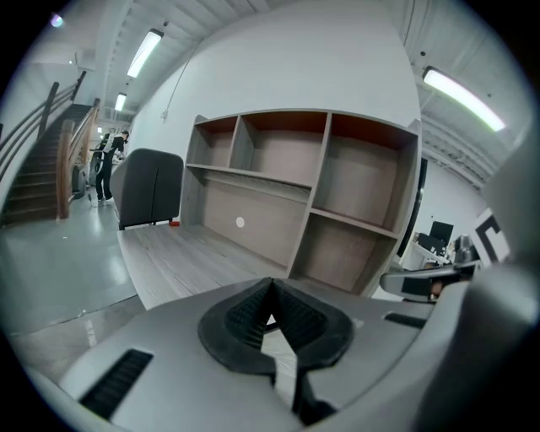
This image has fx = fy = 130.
**What's the camera's distance to the spot at (207, 219)?**
27.6 in

**How far into the scene is the spot at (217, 267), counting from the camera?**
16.3 in

**Please determine how far apart the spot at (348, 187) and the spot at (261, 216) are.**
13.9 in

